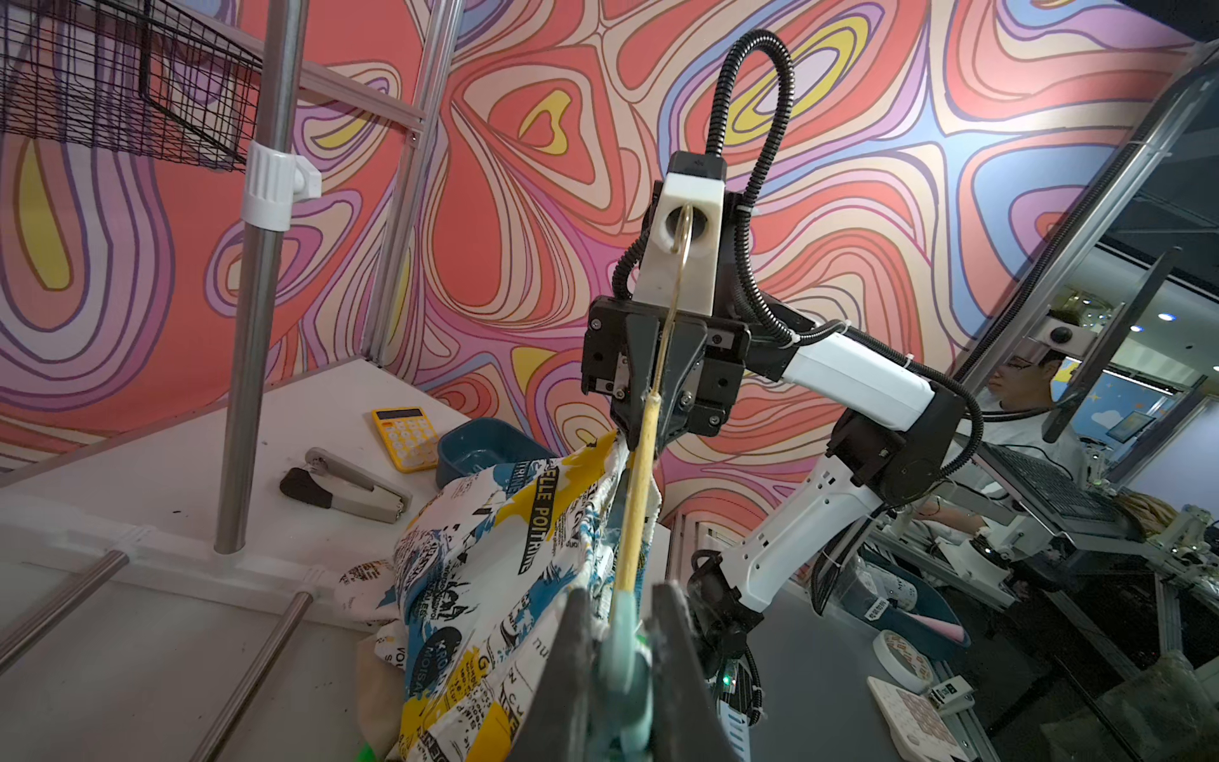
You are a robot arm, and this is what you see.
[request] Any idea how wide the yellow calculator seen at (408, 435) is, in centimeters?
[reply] around 8.2 cm
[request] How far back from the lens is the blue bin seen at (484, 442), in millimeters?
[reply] around 774 mm
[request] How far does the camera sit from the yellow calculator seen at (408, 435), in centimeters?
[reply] around 72.1 cm
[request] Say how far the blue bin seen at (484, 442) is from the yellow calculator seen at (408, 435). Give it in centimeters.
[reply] around 12.7 cm
